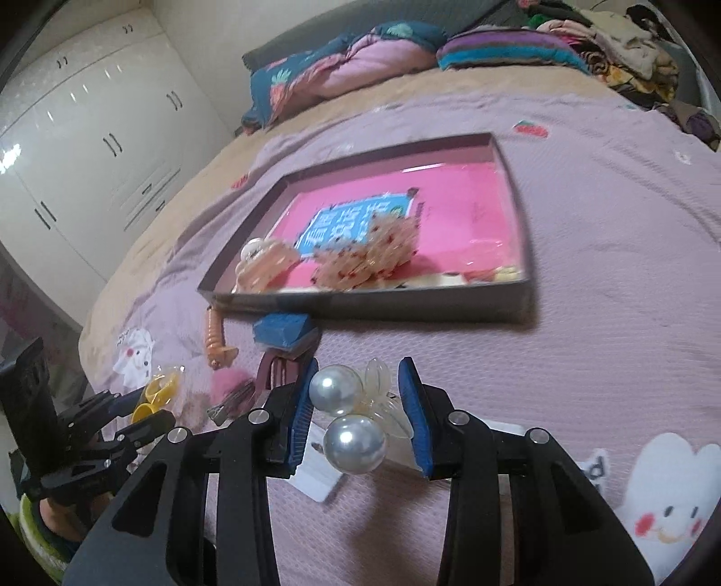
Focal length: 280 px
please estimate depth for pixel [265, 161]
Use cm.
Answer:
54.0 centimetres.
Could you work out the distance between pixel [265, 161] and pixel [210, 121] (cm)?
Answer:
251.6 centimetres.
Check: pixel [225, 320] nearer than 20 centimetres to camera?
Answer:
No.
